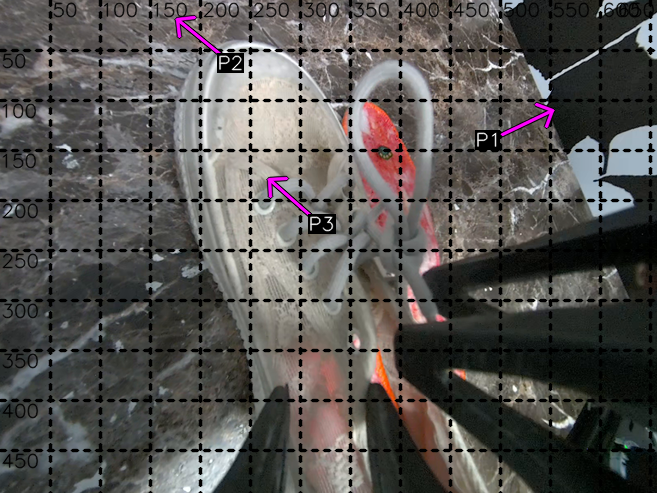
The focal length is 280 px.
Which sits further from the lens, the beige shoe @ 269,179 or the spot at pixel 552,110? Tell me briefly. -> That would be the spot at pixel 552,110.
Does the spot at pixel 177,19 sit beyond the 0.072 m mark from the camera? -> Yes.
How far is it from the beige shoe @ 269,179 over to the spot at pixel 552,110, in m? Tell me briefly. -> I'd say 0.594 m.
